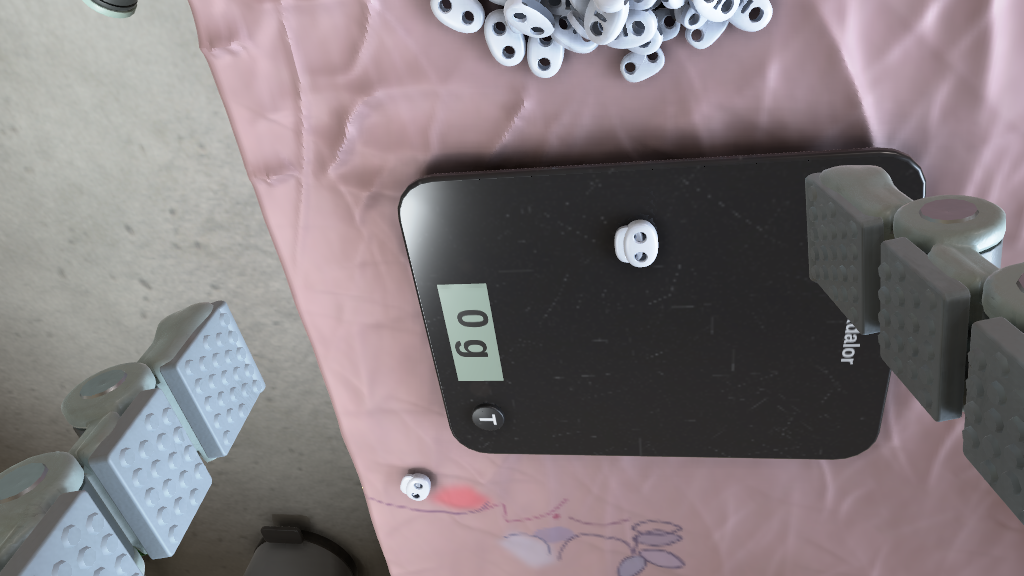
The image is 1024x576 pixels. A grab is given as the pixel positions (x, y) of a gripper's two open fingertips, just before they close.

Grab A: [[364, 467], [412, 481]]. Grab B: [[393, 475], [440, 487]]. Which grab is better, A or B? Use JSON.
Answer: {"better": "B", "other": "finger_hits_object"}

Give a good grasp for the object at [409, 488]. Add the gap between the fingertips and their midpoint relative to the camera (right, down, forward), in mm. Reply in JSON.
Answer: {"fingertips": [[386, 473], [447, 492]], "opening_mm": 40, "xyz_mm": [-59, 122, 458]}

